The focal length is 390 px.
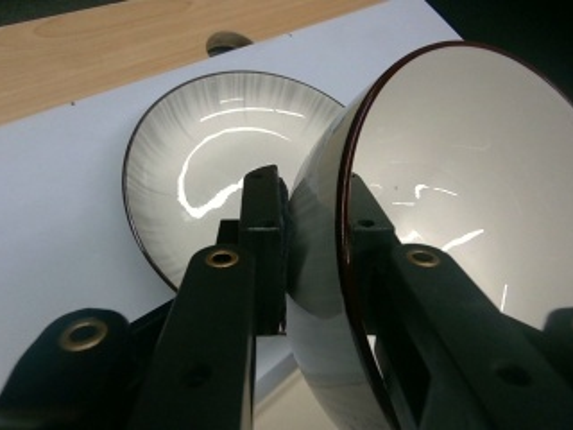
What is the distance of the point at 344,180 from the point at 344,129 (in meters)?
0.016

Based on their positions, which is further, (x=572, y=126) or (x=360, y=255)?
(x=572, y=126)

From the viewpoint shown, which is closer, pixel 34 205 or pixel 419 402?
pixel 419 402

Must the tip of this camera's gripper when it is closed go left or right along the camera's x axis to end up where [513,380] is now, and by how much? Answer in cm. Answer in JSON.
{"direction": "right", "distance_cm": 2.4}

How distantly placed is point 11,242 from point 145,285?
7.6 cm

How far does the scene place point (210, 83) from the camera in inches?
10.24

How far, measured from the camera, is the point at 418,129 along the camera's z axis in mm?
155

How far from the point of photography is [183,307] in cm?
6.3

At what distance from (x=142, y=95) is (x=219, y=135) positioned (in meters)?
0.064

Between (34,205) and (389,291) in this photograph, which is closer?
(389,291)

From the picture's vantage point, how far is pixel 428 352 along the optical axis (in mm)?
60

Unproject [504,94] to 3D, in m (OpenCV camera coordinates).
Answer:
(0.077, -0.043, 0.140)

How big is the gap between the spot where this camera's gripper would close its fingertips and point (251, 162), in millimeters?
168

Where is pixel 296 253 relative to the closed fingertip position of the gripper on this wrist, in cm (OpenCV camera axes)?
(-0.4, 0.3, -1.6)

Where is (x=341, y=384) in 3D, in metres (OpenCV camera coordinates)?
(0.012, 0.037, 0.085)

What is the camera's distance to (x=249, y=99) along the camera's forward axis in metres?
0.273

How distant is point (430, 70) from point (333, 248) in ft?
0.256

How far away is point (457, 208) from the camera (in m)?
0.172

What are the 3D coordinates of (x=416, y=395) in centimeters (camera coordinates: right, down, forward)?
(2.1, 2.9, 6.3)

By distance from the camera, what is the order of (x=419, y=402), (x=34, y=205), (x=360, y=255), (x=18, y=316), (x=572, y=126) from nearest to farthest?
(x=419, y=402)
(x=360, y=255)
(x=572, y=126)
(x=18, y=316)
(x=34, y=205)

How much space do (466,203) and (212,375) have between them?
151 millimetres

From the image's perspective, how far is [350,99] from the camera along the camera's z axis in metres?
0.341

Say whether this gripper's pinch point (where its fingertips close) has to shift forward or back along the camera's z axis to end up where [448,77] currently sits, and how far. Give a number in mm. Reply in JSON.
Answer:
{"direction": "forward", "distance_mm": 19}

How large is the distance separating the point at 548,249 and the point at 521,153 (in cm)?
4.0

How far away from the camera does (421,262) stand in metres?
0.076

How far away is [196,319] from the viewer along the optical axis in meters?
0.060

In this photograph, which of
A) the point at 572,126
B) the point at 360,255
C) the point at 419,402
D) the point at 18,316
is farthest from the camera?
the point at 18,316
